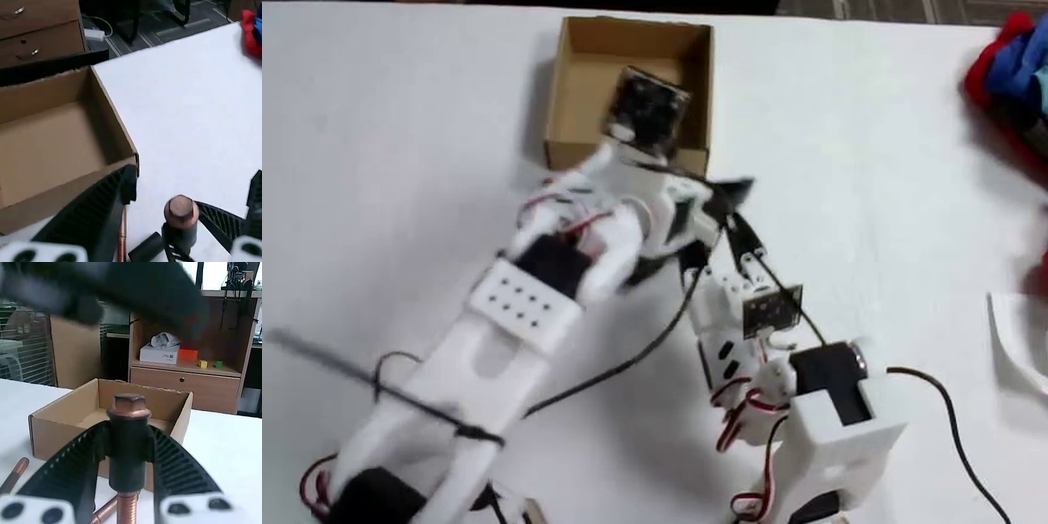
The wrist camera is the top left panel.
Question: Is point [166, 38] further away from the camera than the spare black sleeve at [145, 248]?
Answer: yes

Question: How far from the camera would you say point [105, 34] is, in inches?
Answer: ~76.0 inches

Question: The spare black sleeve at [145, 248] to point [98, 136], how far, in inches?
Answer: ~6.1 inches

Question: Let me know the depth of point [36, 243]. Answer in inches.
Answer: ~3.1 inches

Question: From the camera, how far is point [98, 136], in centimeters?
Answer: ~33.1 centimeters

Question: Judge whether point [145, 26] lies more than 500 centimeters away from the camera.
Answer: no

